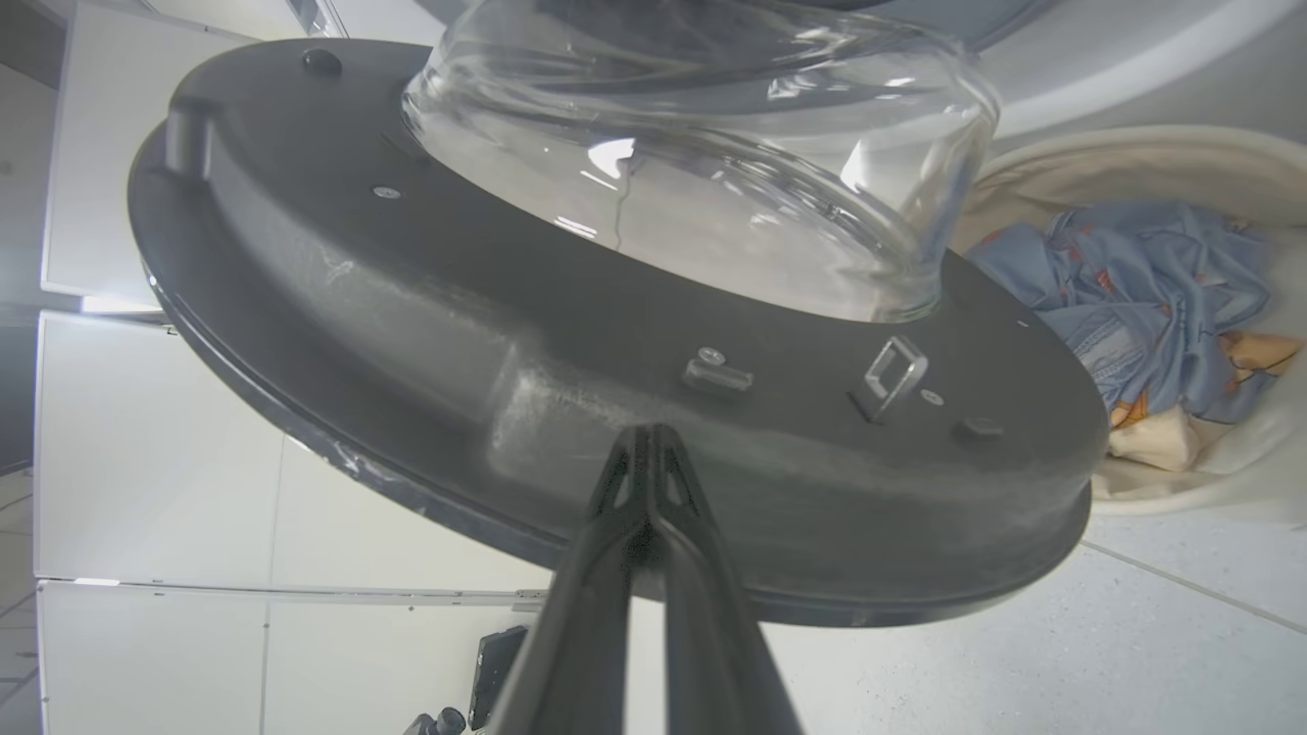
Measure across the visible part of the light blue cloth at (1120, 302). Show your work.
Actual size ≈ 14.6 cm
Endpoints: (1120, 202), (1120, 407)
Size in pixels = 407 - 202 = 205 px
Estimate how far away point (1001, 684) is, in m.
0.497
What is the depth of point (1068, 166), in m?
0.358
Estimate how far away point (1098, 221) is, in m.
0.354
